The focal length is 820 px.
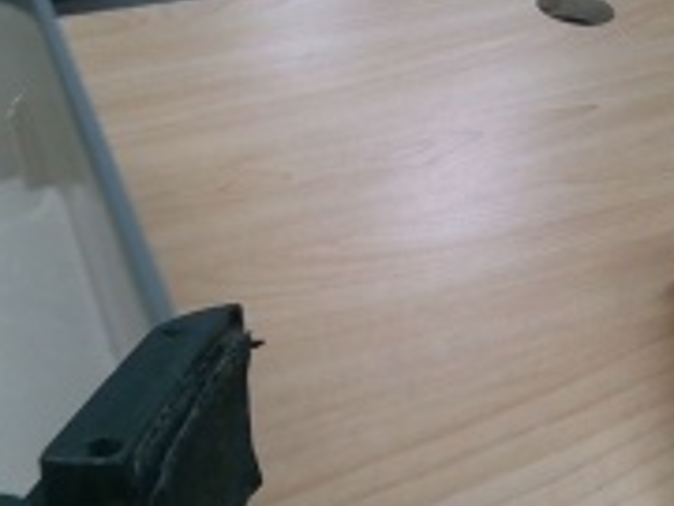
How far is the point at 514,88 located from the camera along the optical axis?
43.5 cm

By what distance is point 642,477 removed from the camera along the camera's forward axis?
0.817 feet

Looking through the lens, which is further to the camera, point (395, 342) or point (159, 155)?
point (159, 155)

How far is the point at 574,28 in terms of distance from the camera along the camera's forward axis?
1.621ft

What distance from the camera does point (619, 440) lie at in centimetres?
26.0

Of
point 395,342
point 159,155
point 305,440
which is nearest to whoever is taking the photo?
point 305,440

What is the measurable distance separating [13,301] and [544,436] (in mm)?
195

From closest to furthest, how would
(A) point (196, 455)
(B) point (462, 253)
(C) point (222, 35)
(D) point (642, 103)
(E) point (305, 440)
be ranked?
(A) point (196, 455)
(E) point (305, 440)
(B) point (462, 253)
(D) point (642, 103)
(C) point (222, 35)

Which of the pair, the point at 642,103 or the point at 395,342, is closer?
the point at 395,342

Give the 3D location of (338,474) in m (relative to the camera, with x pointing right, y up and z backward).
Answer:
(0.001, -0.069, -0.250)

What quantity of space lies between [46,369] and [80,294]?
36 millimetres

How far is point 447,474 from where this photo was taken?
250mm

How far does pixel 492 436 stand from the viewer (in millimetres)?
261

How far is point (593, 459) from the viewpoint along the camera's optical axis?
254 mm

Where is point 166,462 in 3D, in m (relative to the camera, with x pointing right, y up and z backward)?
(-0.015, -0.019, -0.073)

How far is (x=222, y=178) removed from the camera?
0.368 meters

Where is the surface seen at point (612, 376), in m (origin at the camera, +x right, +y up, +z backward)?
(0.099, -0.044, -0.281)

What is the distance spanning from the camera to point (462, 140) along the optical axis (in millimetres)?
395

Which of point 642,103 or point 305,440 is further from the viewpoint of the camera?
point 642,103

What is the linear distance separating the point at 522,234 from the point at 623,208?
0.053m

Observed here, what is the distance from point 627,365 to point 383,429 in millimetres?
94

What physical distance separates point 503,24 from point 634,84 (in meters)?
0.092

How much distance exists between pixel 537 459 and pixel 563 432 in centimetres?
1.5
